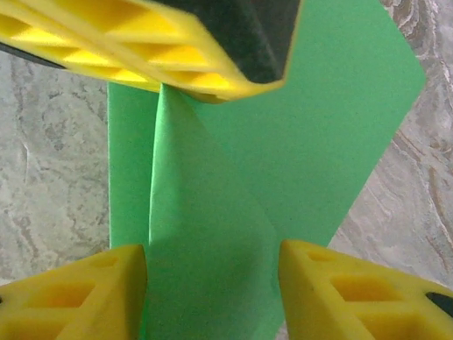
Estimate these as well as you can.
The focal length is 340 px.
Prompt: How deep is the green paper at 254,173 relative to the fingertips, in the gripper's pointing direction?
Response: Something like 1.1 inches.

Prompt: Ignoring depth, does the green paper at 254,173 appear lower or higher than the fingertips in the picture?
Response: In the picture, the green paper at 254,173 appears higher than the fingertips.

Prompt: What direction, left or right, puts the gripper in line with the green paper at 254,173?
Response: Right, I think.

